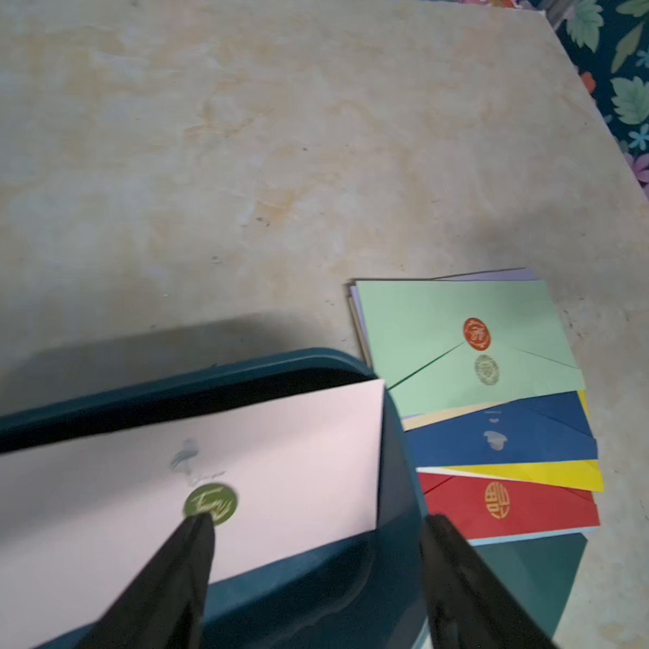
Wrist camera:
### Is the breadth of the green envelope at (467, 343) smaller than 0.15 meters?
Yes

### Compute the depth of the green envelope at (467, 343) in camera coordinates. I need it in m. Roughly is fine. Tell me briefly.
Depth: 0.33 meters.

### The shallow dark teal plastic tray at (340, 596) from the green envelope at (467, 343), distance in m? Roughly is fine. Tell me briefly.
Around 0.21 meters, point to point.

